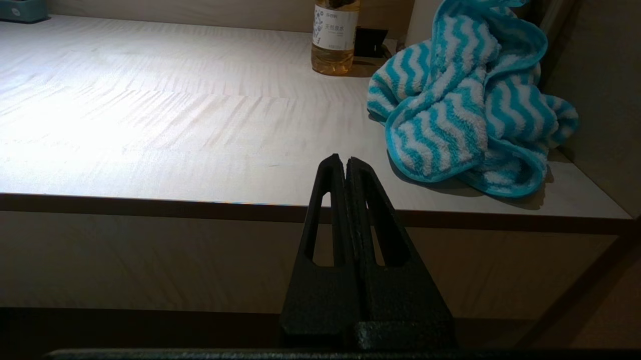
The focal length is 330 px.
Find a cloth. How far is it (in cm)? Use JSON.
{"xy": [474, 125], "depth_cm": 27.7}
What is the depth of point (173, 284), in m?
0.32
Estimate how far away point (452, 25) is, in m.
0.33
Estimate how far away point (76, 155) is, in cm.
29.8
